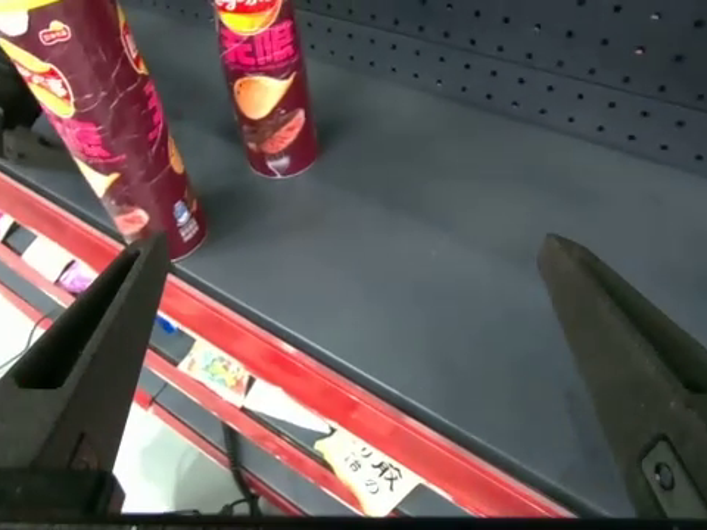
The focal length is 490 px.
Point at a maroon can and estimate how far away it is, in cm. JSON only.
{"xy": [62, 37], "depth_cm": 22.1}
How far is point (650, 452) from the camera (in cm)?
8.2
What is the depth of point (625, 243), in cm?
34.7
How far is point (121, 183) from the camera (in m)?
0.300
